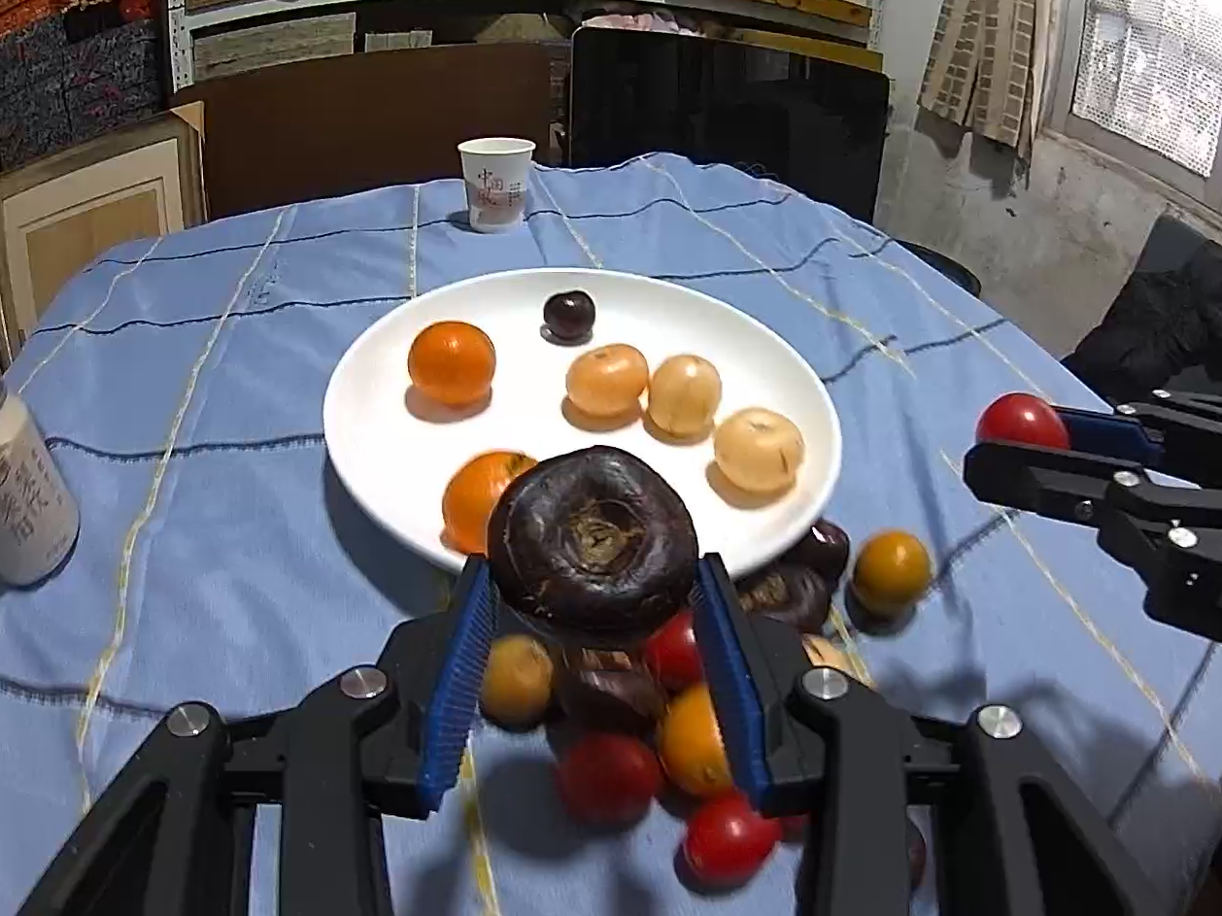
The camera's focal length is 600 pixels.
Is it accurate to tell a viewer of this photo that the red tomato @ (1018, 417) sits on the left side of the orange tomato @ (452, 359)?
no
Which statement about distance from the camera is false: the red tomato @ (1018, 417) is nearer or the paper cup is nearer?
the paper cup is nearer
Suppose the paper cup is centered in the frame; which way should the camera turn to center the red tomato @ (1018, 417) instead, right or left?
right
If an editor dragged the two together until they overlapped, respecting occlusion by depth, which of the paper cup or the red tomato @ (1018, 417) would get covered?
the paper cup
